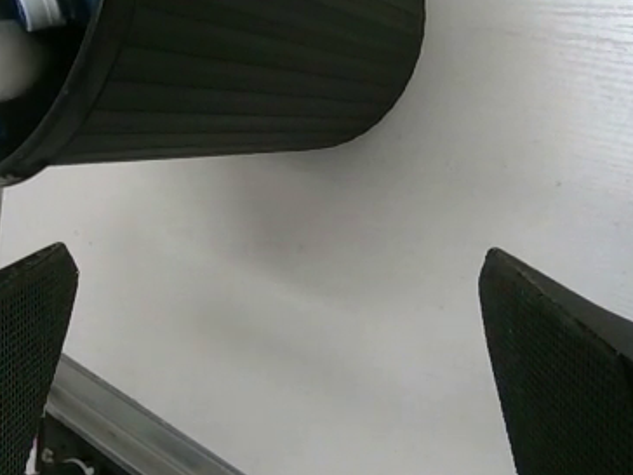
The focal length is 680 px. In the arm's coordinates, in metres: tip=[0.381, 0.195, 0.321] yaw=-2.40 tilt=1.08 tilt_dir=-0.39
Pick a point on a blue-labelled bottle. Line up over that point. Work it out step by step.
Blue-labelled bottle: at (47, 2)
Spot straight below the gripper: (626, 229)
Offset right in the picture ~ -0.260 m
Offset up in the picture ~ 0.128 m
Picture right, in the arm's axes = (cos(yaw), sin(yaw)) = (cos(-2.40), sin(-2.40)) = (-0.737, -0.675)
Picture up, in the arm's axes = (-sin(yaw), cos(yaw)) = (0.675, -0.737)
Move = offset right * picture right + offset up * picture up = -0.260 * (-0.737, -0.675) + 0.128 * (0.675, -0.737) = (0.278, 0.081) m
Goal = tip + move = (0.381, 0.195) + (0.278, 0.081) = (0.659, 0.276) m
Length of the move = sqrt(0.278**2 + 0.081**2) = 0.290 m
Lined up before moving (within 0.02 m)? 0.290 >= 0.02, so no
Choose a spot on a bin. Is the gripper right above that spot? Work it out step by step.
Bin: at (256, 25)
Spot straight below the gripper: (626, 229)
Offset right in the picture ~ -0.120 m
Offset up in the picture ~ 0.097 m
Picture right, in the arm's axes = (cos(yaw), sin(yaw)) = (cos(-2.40), sin(-2.40)) = (-0.737, -0.675)
Picture up, in the arm's axes = (-sin(yaw), cos(yaw)) = (0.675, -0.737)
Move = offset right * picture right + offset up * picture up = -0.120 * (-0.737, -0.675) + 0.097 * (0.675, -0.737) = (0.154, 0.010) m
Goal = tip + move = (0.381, 0.195) + (0.154, 0.010) = (0.535, 0.205) m
Length of the move = sqrt(0.154**2 + 0.010**2) = 0.154 m
Lined up (within 0.02 m)? 0.154 >= 0.02, so no
